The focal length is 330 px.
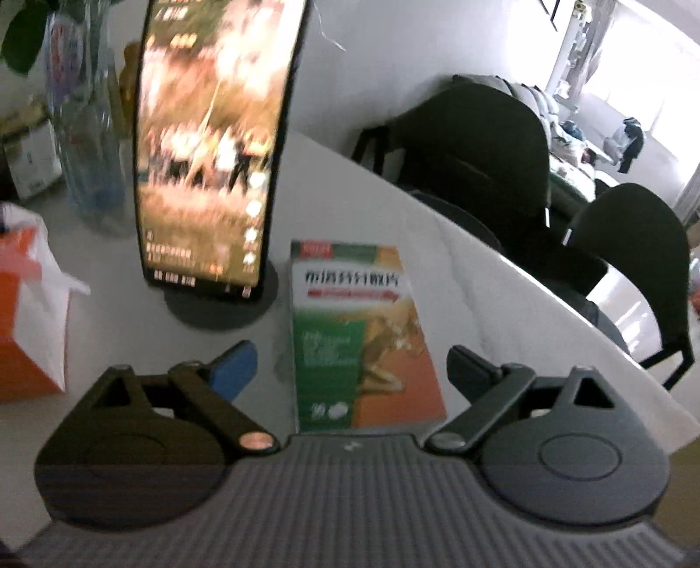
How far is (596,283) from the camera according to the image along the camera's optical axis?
31.62 inches

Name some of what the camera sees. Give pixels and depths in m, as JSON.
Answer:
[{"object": "flat green-and-orange medicine box", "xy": [359, 332], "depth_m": 0.200}]

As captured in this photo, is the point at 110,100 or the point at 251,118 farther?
the point at 110,100

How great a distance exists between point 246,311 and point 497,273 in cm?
23.8

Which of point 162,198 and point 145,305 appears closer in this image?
point 162,198

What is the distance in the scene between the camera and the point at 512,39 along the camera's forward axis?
48.32 inches

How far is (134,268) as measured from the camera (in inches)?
8.65

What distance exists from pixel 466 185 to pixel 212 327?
90.0 centimetres

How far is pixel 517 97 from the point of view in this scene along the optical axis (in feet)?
4.481

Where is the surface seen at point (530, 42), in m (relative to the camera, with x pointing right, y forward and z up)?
(1.126, 1.447, 1.443)

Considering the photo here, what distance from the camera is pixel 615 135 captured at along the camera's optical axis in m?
2.707

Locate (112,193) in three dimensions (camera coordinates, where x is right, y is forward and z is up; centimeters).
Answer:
(-23.4, 24.9, 7.6)

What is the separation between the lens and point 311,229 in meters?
0.295

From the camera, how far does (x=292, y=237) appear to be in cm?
28.2

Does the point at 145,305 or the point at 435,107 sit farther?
the point at 435,107

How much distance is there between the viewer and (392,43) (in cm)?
67.5

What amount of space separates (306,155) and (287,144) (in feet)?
0.135

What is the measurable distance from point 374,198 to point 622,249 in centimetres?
74.9
